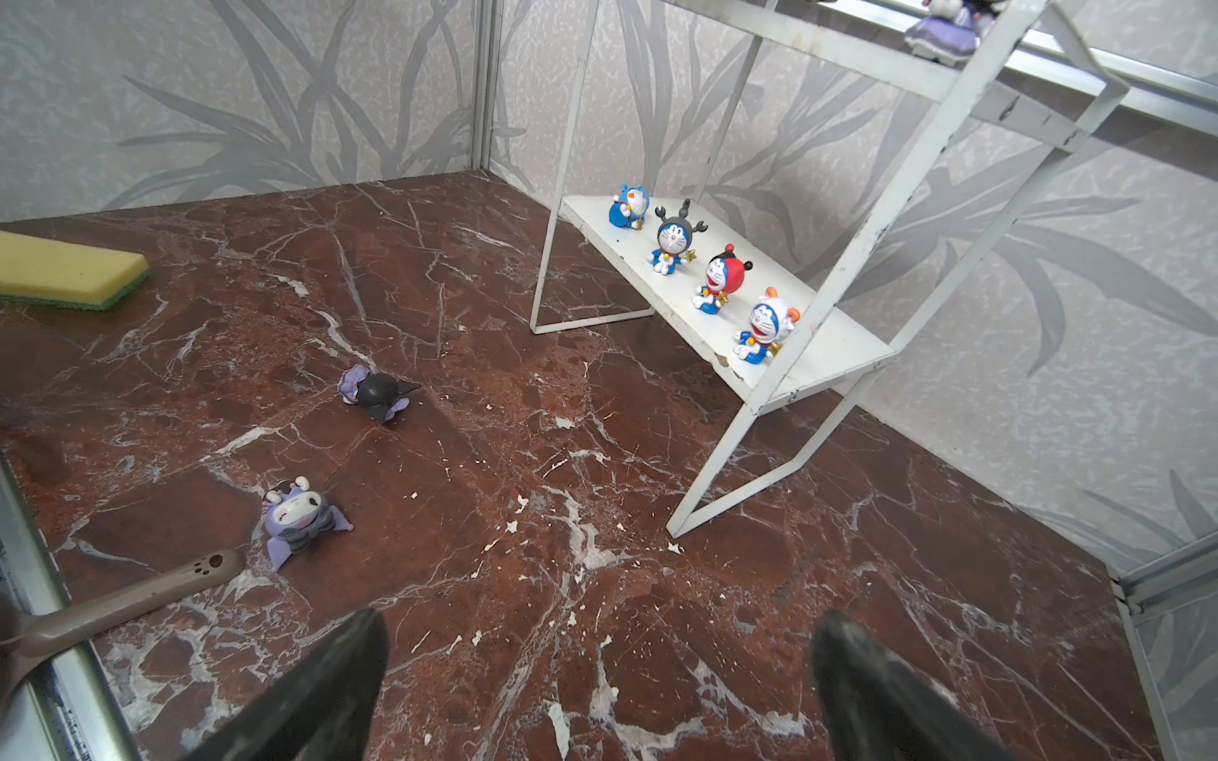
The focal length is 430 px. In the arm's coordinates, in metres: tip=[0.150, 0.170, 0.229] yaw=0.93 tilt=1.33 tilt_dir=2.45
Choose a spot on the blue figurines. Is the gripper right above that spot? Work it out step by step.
Blue figurines: pixel (717, 278)
Where the gripper would land: below the picture
Offset right in the picture ~ 0.106 m
Offset up in the picture ~ 0.254 m
Picture right, in the arm's axes = (cos(yaw), sin(yaw)) = (cos(0.93), sin(0.93)) = (0.598, 0.802)
Picture up, in the arm's axes = (-sin(yaw), cos(yaw)) = (-0.802, 0.598)
Move = offset right * picture right + offset up * picture up = 0.106 * (0.598, 0.802) + 0.254 * (-0.802, 0.598) = (-0.140, 0.237) m
Goal = tip + move = (0.150, 0.170) + (-0.140, 0.237) = (0.010, 0.407) m
Distance to move = sqrt((-0.140)**2 + 0.237**2) = 0.275 m
Lined up (within 0.02 m)? 0.275 >= 0.02, so no
